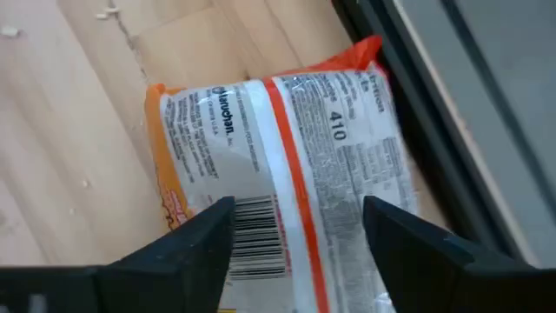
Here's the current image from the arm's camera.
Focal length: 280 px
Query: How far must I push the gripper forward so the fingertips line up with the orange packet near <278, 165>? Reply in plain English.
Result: To be level with the orange packet near <278, 165>, the gripper must still advance 1cm.
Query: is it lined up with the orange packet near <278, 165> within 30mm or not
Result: yes
